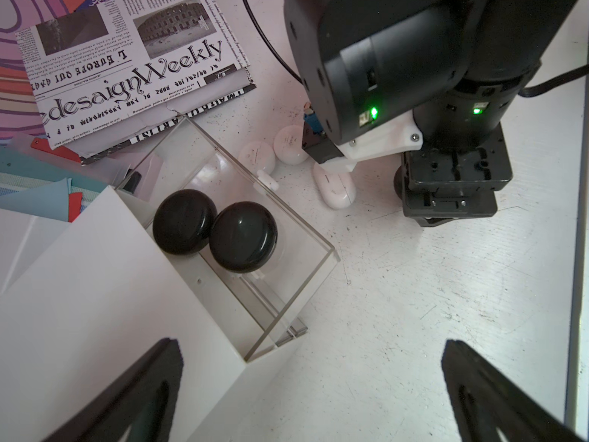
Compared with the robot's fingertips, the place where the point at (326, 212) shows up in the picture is higher.
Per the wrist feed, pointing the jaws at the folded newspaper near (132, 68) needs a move up.
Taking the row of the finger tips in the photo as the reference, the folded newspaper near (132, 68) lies above it.
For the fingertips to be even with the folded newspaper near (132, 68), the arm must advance 0.308 metres.
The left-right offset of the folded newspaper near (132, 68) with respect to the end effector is 0.246 metres left.
